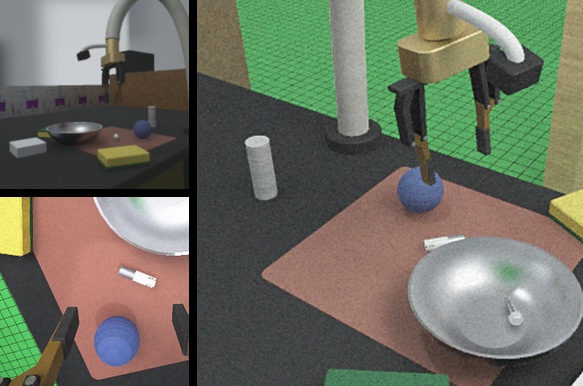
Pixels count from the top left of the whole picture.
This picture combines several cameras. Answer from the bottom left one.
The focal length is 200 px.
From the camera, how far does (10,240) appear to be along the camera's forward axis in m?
0.263

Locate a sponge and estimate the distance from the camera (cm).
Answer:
[2, 211], 24.8 cm

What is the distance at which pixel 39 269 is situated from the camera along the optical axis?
0.304 meters

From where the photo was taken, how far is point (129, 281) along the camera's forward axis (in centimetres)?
27.5

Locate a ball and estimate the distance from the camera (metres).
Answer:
(117, 341), 0.254 metres

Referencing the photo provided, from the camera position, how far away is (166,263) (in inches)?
9.82

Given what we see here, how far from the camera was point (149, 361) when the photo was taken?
32.5cm

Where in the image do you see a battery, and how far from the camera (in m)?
(137,276), 0.254 m

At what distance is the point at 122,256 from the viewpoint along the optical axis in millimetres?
261

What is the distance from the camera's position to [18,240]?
0.260 meters
